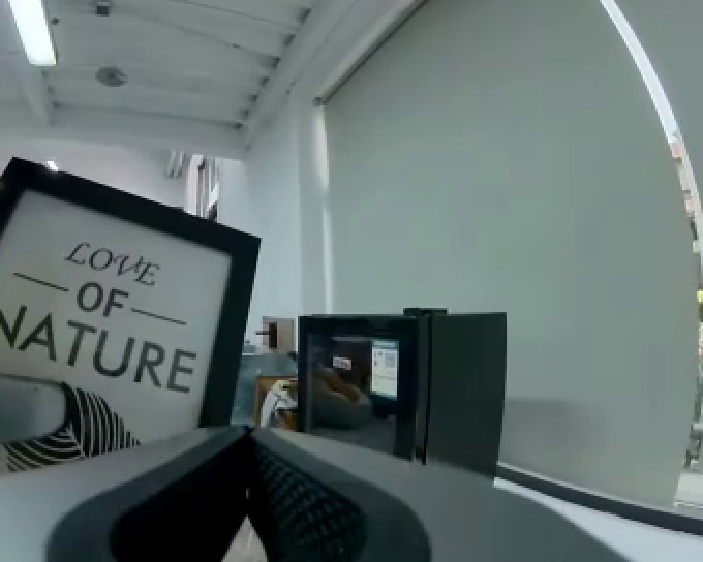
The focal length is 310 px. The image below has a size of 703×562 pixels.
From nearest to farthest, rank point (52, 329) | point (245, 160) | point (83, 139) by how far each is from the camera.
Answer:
point (52, 329), point (83, 139), point (245, 160)

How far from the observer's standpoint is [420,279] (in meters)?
1.448

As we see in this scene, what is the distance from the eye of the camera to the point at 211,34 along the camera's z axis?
1.598 metres

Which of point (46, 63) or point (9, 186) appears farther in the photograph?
point (46, 63)

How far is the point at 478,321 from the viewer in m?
0.703

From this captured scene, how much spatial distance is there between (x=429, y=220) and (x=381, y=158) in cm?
48.6

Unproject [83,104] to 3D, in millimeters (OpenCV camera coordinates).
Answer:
(-2227, -1611, 1829)

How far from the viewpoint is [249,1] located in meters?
1.427

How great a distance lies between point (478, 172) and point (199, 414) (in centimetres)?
130.8

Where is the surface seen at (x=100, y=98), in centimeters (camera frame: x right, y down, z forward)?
(-202.1, -161.4, 183.4)

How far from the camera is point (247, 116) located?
2.635m

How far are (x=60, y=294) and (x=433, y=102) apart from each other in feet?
5.184

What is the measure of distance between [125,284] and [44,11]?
195.2 centimetres

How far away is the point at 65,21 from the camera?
104.0cm

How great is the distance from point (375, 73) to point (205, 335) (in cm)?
194.9

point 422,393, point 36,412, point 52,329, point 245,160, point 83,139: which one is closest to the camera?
point 36,412

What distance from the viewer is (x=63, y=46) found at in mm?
1198

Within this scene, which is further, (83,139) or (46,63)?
(83,139)

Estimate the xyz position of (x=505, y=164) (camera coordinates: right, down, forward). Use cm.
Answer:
(57.4, -40.8, 111.5)

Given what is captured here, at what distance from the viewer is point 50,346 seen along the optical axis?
98 millimetres

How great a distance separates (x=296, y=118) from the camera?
2.031 meters

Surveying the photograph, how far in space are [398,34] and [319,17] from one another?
0.496m

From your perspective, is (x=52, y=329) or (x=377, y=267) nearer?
(x=52, y=329)
